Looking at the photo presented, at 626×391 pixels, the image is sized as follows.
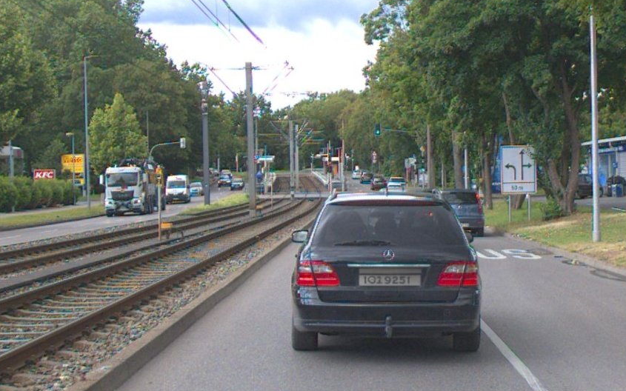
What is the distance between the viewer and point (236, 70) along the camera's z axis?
61.0 m

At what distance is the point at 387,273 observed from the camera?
33.7 feet

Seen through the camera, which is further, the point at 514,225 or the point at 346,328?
the point at 514,225

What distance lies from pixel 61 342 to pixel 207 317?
3.19 m

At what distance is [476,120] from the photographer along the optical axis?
177 ft

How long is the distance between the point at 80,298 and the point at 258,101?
43724 mm

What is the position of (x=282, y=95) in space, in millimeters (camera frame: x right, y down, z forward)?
(-1517, -4904, 61430)

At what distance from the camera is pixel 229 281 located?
716 inches

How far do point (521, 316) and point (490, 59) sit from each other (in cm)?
2893

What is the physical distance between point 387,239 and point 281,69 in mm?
51445

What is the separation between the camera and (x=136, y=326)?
12.7 metres

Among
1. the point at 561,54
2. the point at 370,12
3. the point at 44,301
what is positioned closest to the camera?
the point at 44,301

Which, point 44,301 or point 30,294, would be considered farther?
point 30,294

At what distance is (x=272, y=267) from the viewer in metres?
23.3

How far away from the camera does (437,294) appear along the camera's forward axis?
33.6 feet

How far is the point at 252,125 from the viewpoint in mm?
60921

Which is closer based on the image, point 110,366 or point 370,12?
point 110,366

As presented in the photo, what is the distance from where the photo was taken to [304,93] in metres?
60.3

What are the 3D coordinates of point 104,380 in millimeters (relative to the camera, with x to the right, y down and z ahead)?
(-1523, 1292, 8891)

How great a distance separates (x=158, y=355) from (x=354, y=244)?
2.07 m

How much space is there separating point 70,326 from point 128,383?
4.20 m

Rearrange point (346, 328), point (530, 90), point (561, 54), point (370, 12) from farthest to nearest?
point (370, 12)
point (530, 90)
point (561, 54)
point (346, 328)

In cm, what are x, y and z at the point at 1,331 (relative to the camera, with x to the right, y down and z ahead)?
(-342, 143, 1344)
